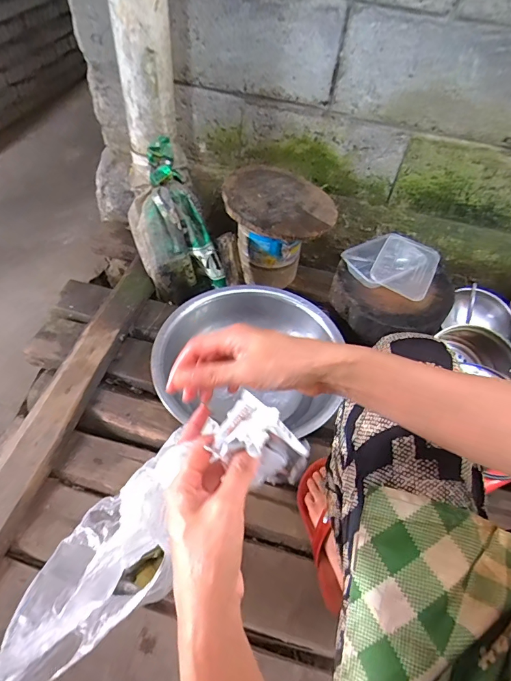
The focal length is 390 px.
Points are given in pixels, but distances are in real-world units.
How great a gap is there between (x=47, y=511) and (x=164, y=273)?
57.2 centimetres

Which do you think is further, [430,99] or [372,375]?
[430,99]

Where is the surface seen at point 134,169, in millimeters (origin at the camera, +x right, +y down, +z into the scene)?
(-292, -415, 954)

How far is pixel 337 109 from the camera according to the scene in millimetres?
888

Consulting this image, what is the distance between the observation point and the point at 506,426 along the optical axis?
288mm

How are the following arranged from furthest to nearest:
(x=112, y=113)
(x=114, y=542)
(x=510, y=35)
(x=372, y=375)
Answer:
(x=112, y=113) > (x=510, y=35) > (x=114, y=542) > (x=372, y=375)

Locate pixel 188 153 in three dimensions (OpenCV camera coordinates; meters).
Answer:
(-0.177, -0.498, 1.045)

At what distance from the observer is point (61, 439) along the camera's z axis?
74.2cm

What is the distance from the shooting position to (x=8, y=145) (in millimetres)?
1805

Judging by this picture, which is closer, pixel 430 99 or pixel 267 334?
pixel 267 334

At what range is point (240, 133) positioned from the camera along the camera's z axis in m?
0.98

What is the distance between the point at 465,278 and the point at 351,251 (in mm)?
346

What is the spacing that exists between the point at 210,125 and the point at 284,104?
0.638 feet

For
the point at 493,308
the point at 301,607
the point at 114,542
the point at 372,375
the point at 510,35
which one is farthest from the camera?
the point at 493,308

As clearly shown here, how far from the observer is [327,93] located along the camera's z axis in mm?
871

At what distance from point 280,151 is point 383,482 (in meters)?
0.88

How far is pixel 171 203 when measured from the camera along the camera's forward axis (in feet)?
3.07

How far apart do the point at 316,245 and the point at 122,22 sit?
2.071 ft

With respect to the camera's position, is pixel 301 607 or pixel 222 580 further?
pixel 301 607

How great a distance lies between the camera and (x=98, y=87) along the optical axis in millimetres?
988

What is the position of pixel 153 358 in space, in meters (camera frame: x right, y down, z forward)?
(-0.194, 0.034, 0.747)

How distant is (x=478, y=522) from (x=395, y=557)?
8.8cm

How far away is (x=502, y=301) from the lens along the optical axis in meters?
0.93
